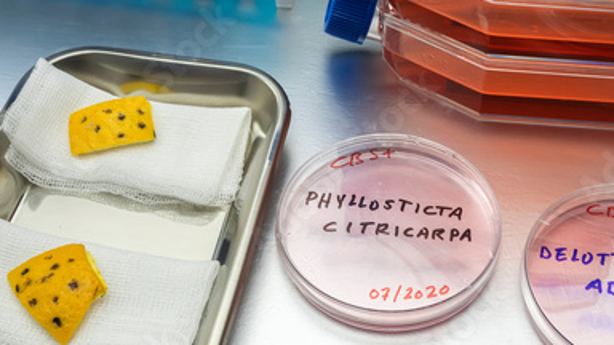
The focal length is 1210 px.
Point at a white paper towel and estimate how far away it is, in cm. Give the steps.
Pixel: (131, 168)
Endpoints: (3, 123), (240, 165)
Apparent size = √((240 - 3)² + (165 - 123)²) = 241 px
True size ≈ 10.0 cm
Distance from the camera = focal length × true size / apparent size = 1210 × 10.0 / 241 = 50.2 cm
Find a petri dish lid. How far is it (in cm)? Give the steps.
Pixel: (389, 232)
Endpoints: (277, 224), (499, 240)
Apparent size = √((499 - 277)² + (240 - 224)²) = 223 px
True size ≈ 9.1 cm
Distance from the camera = focal length × true size / apparent size = 1210 × 9.1 / 223 = 49.4 cm
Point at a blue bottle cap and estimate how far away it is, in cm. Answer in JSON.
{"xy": [352, 8], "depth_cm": 53.9}
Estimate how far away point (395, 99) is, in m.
0.549
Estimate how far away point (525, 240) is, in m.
0.500
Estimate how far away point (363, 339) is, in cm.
47.2
